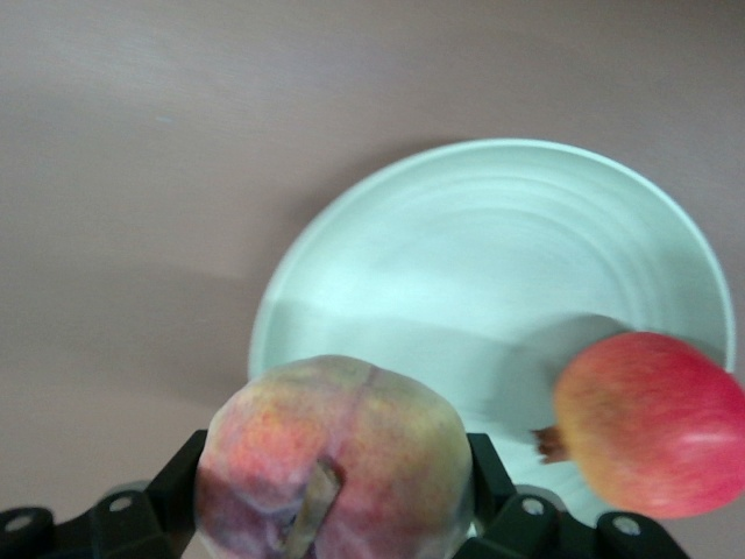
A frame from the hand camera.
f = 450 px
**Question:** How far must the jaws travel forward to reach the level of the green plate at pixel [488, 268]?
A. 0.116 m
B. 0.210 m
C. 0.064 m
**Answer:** C. 0.064 m

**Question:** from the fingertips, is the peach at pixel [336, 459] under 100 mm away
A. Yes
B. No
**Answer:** A. Yes

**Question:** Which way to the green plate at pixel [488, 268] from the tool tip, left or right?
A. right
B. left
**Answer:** A. right

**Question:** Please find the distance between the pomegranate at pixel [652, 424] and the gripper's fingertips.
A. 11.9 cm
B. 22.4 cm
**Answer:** A. 11.9 cm

